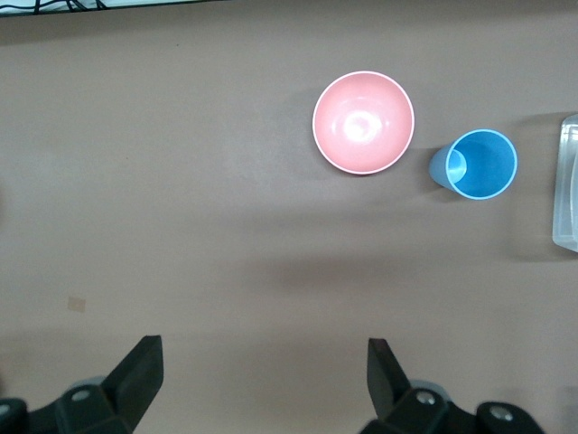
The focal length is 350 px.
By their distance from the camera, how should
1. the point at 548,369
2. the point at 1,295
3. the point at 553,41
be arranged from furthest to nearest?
1. the point at 1,295
2. the point at 548,369
3. the point at 553,41

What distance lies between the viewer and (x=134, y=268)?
0.569 meters

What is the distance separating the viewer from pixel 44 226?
0.570 metres

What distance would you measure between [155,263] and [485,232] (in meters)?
0.520

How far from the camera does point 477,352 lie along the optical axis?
0.552 metres

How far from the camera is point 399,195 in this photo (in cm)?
53.1

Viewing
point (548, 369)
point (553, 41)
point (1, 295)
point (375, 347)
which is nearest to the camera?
point (375, 347)

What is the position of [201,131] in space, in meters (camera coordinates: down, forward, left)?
(-0.133, 0.537, 0.138)

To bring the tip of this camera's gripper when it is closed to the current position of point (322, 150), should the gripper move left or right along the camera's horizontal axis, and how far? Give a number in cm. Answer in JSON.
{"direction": "right", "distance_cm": 5.4}

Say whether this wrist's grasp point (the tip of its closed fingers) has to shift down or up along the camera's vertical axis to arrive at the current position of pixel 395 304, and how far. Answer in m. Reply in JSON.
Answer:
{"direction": "down", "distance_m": 0.076}

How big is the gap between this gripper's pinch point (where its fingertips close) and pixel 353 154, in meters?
0.391

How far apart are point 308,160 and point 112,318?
41.8 cm

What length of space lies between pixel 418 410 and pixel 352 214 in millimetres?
448

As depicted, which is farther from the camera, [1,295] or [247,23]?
[1,295]

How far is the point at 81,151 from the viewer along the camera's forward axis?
552mm

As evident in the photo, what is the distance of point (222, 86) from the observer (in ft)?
1.729

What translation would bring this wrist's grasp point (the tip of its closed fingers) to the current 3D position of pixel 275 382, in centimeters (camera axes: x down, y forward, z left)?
(21.4, 41.5, 1.6)

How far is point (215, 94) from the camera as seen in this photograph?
1.736ft

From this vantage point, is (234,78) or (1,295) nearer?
(234,78)

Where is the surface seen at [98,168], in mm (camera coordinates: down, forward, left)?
(-79, 553, 307)

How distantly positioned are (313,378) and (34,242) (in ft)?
1.685

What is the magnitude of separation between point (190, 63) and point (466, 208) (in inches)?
18.60

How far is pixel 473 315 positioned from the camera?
54.5 centimetres

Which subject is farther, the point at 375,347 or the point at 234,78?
the point at 234,78

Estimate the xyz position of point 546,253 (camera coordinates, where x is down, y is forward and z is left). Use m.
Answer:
(0.054, 0.528, -0.390)

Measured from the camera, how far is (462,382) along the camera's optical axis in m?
0.560

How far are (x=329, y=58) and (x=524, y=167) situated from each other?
332 mm
